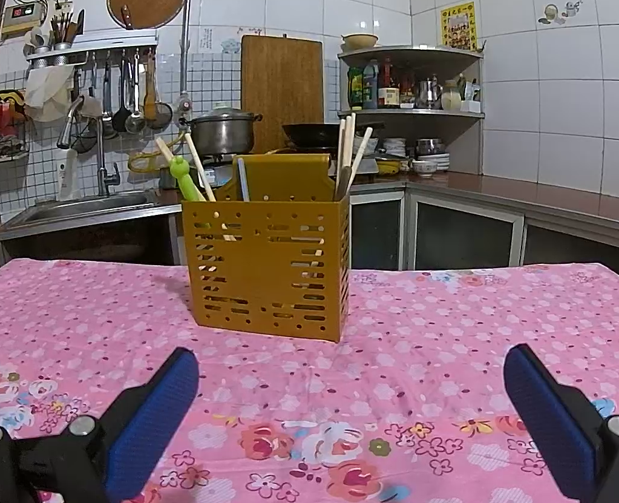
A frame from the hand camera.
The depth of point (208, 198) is 36.8 cm.
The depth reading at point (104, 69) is 125.9 cm.
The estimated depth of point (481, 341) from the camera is 31.9 cm.
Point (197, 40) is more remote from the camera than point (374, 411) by 120.5 cm.
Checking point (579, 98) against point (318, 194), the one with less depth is point (318, 194).
